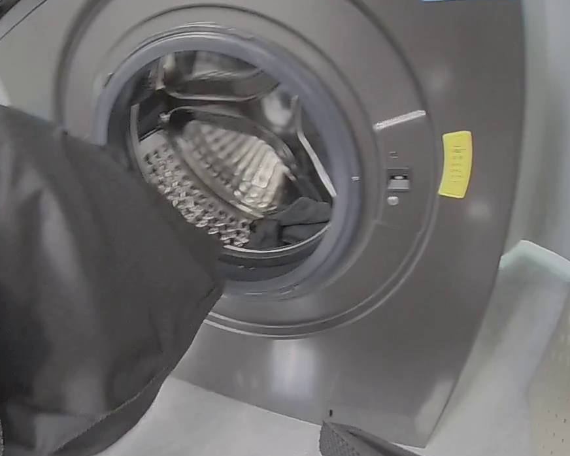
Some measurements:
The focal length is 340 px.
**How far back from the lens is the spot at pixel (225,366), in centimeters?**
55.8

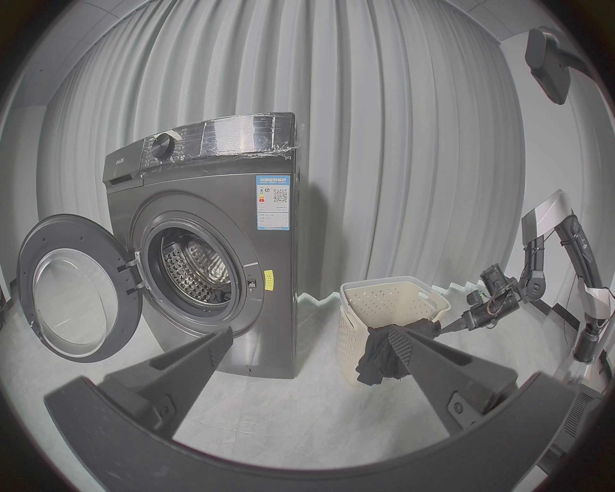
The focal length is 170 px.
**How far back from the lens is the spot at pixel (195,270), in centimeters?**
65.1

